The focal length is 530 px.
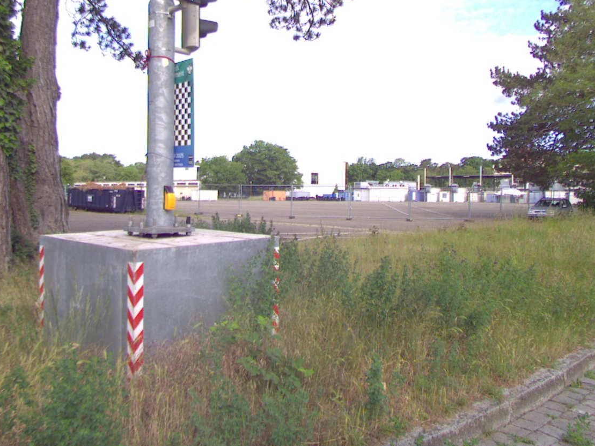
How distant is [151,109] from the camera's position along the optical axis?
4.20 meters

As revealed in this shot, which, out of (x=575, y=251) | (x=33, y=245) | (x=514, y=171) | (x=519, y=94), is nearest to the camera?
(x=33, y=245)

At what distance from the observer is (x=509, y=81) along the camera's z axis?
38503mm

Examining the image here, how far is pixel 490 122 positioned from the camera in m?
37.5

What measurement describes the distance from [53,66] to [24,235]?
246 centimetres

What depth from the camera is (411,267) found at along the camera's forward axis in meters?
8.99

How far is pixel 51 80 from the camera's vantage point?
24.7ft

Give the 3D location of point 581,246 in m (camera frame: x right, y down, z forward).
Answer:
(5.85, 0.45, 11.53)

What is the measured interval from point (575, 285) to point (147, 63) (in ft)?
21.1

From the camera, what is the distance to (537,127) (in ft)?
122

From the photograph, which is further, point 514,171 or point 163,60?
point 514,171

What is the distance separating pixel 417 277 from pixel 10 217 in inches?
203

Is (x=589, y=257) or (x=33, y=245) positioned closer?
(x=33, y=245)

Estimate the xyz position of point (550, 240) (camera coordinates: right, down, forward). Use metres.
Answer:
(5.66, 0.36, 12.46)

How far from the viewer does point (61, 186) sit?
24.8 ft

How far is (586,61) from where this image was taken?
27251mm

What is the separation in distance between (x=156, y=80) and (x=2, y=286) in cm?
320

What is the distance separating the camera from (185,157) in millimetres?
4310

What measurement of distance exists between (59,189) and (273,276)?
3.32m

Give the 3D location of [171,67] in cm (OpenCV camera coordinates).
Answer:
(-103, -122, 422)

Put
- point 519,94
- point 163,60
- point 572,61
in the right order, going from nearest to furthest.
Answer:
point 163,60 < point 572,61 < point 519,94

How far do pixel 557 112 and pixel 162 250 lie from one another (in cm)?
3331

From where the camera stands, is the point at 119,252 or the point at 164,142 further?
the point at 164,142
